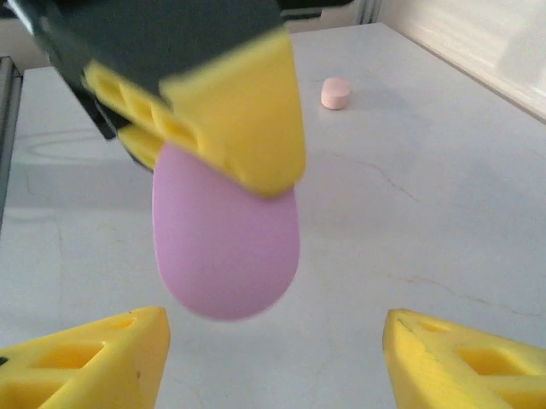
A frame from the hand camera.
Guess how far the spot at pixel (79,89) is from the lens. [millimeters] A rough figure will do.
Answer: 120
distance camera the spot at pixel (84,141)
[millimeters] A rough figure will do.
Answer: 426
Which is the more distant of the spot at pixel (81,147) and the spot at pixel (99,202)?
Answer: spot at pixel (81,147)
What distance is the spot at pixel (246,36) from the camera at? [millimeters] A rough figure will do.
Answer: 79
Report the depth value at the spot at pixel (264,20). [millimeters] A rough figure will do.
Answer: 81
